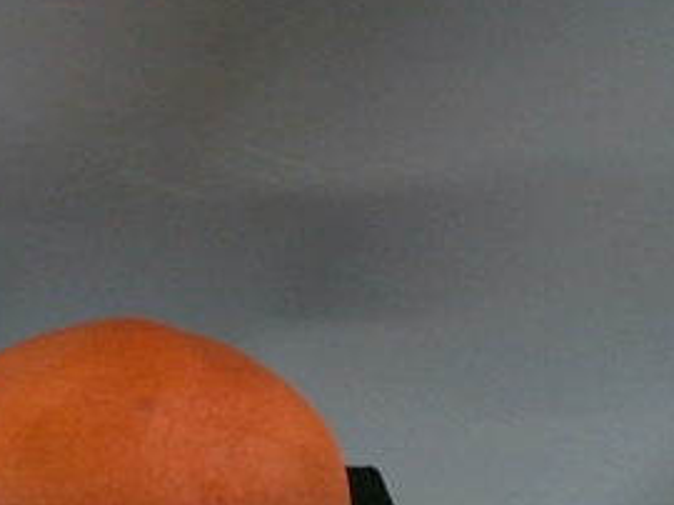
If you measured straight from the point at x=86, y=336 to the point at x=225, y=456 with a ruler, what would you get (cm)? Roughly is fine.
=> Roughly 3cm in a straight line.
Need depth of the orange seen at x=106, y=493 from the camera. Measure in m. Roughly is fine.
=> That's 0.12m.
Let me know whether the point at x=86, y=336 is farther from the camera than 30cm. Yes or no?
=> No
